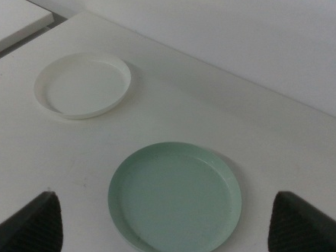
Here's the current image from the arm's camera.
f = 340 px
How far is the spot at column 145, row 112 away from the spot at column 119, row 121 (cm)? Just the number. 5.1
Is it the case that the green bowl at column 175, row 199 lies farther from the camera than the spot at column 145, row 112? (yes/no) no
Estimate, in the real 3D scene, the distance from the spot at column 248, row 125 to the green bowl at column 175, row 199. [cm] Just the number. 19.5
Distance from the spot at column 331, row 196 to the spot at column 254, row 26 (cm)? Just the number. 29.7
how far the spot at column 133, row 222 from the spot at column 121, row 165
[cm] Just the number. 8.8
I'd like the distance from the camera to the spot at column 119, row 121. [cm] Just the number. 60.7
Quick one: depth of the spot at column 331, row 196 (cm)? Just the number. 51.4
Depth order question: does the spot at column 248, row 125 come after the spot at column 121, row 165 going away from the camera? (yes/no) yes
